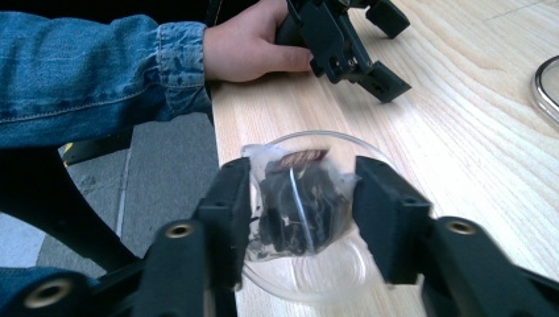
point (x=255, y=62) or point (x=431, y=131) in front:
Point (x=431, y=131).
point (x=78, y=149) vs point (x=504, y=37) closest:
Point (x=504, y=37).
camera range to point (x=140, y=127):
1.335 m.
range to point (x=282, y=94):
0.285 m.
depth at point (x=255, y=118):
0.273 m.
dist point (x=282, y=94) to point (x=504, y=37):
0.214 m.
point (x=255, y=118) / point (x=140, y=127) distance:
1.237 m.
